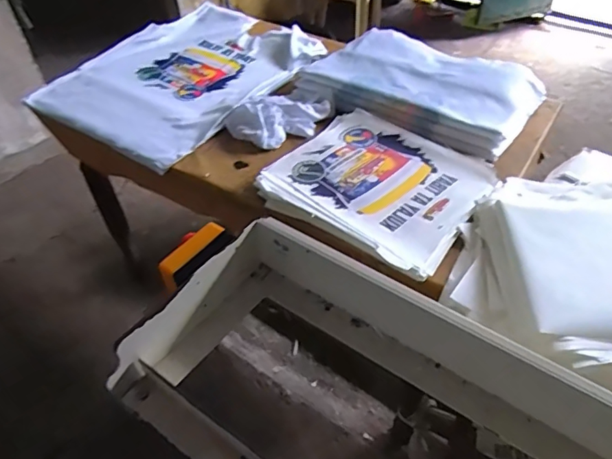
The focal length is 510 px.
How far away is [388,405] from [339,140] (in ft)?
2.683

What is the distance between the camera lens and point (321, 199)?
1027mm

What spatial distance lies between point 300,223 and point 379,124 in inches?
14.63

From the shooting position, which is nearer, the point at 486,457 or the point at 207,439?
the point at 207,439

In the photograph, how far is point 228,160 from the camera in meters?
1.154

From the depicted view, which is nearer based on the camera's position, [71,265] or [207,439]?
[207,439]

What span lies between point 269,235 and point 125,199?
170.1cm

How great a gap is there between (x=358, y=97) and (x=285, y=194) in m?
0.398

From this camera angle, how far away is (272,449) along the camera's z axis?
1355 mm

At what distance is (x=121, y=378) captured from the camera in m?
0.666

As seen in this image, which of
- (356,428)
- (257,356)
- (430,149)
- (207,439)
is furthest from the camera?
(257,356)

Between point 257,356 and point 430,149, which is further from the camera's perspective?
point 257,356

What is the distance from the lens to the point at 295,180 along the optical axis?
106.0 centimetres

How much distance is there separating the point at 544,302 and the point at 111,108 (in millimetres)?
1120

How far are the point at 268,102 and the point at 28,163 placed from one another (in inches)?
73.53

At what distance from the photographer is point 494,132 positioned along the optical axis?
1.097 m

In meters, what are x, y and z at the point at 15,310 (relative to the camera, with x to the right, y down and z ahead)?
(-0.929, 0.259, 1.632)

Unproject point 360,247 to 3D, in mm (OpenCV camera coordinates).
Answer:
(99, 32, 915)

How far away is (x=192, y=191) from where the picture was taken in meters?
1.154

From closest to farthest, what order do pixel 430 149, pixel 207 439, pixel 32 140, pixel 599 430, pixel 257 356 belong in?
pixel 207 439 < pixel 599 430 < pixel 430 149 < pixel 257 356 < pixel 32 140

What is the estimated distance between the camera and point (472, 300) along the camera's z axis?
0.844 metres

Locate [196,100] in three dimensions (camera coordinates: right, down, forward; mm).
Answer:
(-288, -340, 1337)

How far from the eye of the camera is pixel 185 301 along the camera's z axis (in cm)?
71.1
